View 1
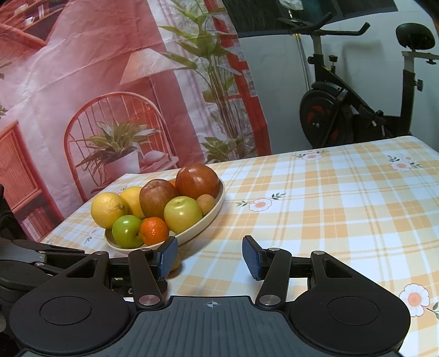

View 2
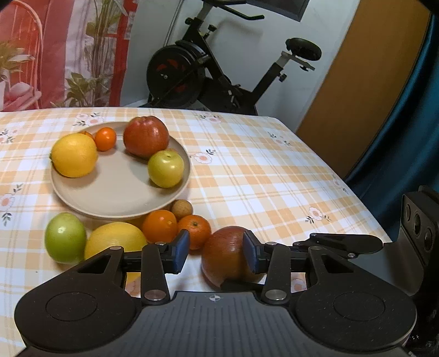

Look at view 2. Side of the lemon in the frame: left.
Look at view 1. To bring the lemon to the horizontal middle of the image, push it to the right.
